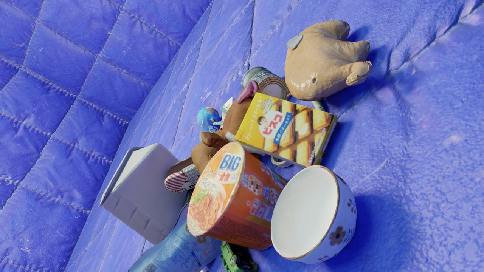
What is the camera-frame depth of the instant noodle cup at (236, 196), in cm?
53.5
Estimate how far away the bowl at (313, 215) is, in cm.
40.7
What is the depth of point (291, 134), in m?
0.522
